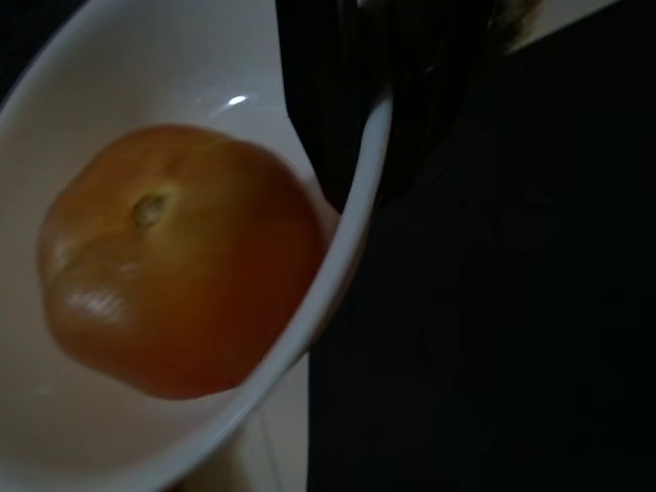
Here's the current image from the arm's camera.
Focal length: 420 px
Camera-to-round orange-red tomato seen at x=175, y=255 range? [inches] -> 3.6
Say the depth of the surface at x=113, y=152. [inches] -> 4.4
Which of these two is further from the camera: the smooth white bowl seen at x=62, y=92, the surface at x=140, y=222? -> smooth white bowl seen at x=62, y=92
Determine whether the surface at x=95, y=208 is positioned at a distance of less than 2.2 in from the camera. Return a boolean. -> False
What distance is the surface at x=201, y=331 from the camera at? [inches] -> 3.7
